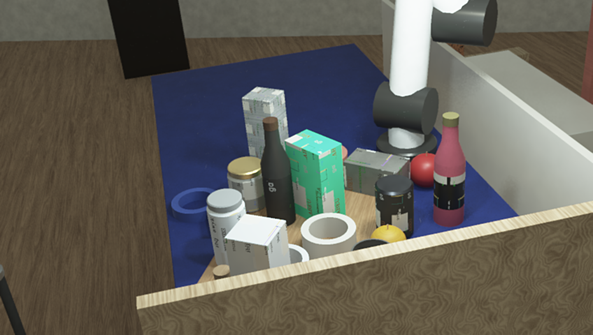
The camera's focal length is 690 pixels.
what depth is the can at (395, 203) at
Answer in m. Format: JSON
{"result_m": 1.30}

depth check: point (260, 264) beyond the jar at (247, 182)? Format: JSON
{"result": false}

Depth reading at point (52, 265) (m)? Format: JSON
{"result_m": 2.65}

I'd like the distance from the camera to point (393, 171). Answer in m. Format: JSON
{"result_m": 1.44}

